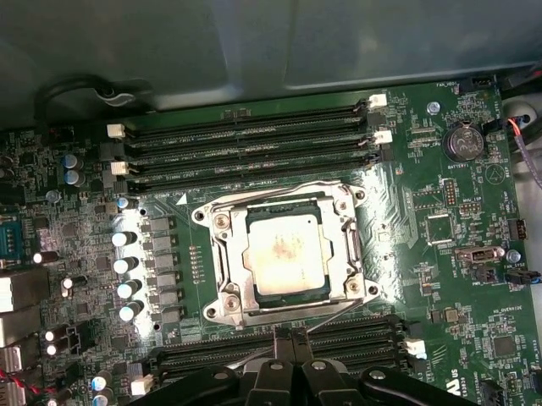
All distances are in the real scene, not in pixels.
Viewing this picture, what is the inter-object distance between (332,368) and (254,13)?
0.127 meters

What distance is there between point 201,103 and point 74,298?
0.439ft

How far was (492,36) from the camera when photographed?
160 millimetres

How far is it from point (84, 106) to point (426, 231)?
205 mm

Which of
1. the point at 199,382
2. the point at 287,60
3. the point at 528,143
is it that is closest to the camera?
the point at 199,382

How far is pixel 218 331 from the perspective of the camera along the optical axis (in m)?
0.191

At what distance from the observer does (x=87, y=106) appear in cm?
18.0

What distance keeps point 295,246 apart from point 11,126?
0.176 m

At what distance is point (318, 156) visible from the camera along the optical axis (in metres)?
0.195

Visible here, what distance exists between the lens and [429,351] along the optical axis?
0.640 ft

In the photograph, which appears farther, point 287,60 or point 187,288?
point 187,288

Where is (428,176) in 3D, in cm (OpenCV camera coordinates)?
(9.4, -1.8, 19.9)

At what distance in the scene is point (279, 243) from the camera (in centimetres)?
18.6

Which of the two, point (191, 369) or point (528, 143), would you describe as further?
point (528, 143)

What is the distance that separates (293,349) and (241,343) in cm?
6.1

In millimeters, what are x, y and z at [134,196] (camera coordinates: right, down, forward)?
(-79, -6, 192)

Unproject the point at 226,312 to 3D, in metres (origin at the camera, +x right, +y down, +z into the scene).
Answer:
(-0.025, 0.059, 0.187)

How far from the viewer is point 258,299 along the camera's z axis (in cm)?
18.8

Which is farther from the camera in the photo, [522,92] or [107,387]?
[522,92]

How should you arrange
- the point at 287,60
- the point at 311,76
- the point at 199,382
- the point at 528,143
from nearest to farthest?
the point at 199,382 → the point at 287,60 → the point at 311,76 → the point at 528,143

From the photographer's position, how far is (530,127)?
0.214 metres

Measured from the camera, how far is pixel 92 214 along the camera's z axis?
19.1 cm

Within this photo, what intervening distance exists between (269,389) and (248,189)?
120mm
